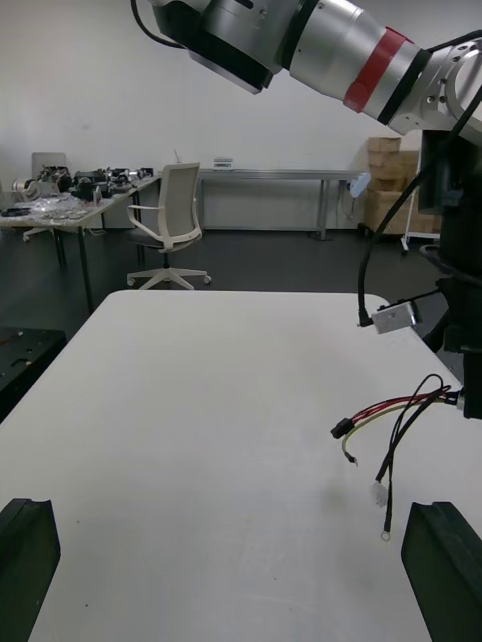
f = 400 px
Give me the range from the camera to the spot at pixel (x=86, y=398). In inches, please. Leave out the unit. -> 24.5
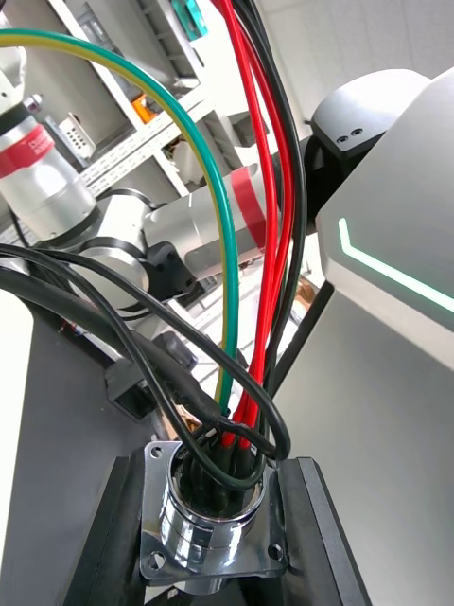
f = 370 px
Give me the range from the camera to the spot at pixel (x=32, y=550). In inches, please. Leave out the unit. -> 53.0
